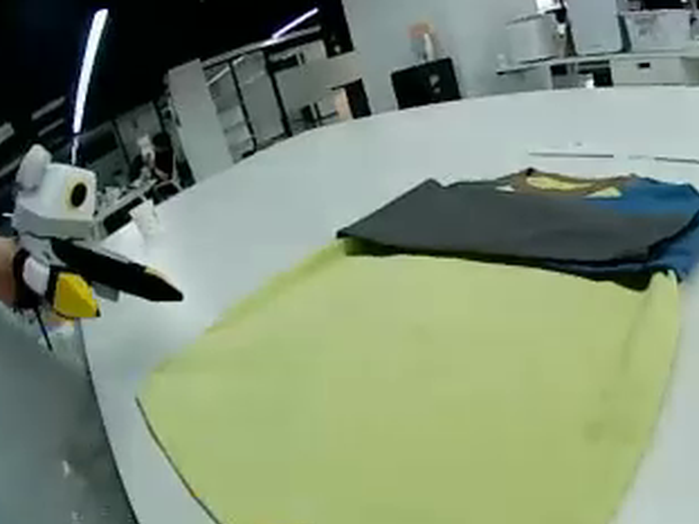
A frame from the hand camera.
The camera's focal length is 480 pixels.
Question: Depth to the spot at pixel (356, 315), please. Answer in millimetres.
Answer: 335 mm

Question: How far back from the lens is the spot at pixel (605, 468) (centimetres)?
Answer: 14.7 cm

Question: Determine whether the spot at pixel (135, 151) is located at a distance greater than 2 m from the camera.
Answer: yes

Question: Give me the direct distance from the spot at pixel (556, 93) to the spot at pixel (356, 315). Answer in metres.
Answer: 0.968 m

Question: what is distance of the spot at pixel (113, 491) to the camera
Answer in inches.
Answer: 10.3 in

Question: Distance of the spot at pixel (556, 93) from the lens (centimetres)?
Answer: 103.7 cm

